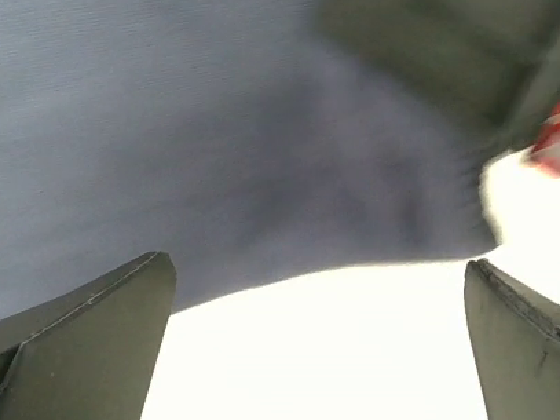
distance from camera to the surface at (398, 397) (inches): 10.1
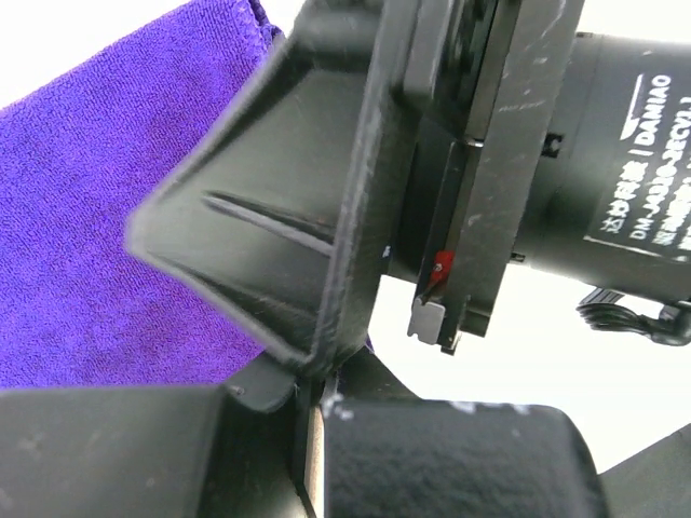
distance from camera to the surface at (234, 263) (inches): 4.0
